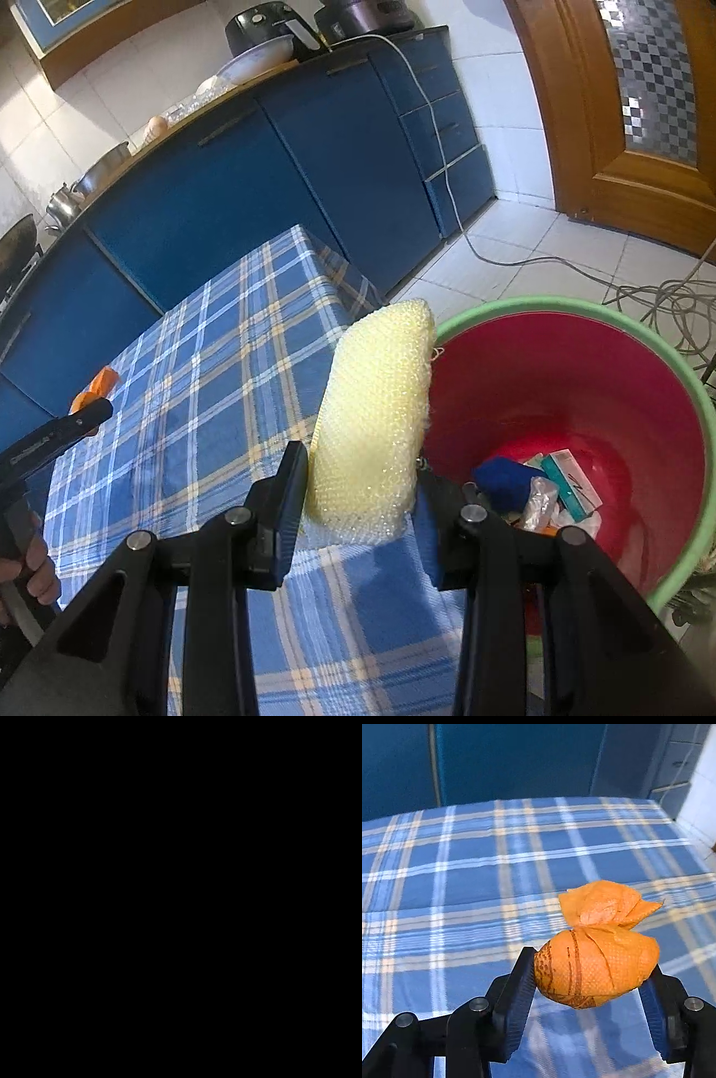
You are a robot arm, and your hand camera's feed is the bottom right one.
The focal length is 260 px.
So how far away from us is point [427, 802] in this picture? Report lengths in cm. 49.5 centimetres.
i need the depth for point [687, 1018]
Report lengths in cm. 6.5 centimetres.
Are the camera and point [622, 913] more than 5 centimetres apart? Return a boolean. True
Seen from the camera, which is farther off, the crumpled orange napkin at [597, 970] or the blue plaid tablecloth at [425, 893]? The blue plaid tablecloth.
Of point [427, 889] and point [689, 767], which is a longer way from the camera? Point [689, 767].
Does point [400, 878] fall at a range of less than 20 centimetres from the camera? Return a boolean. False
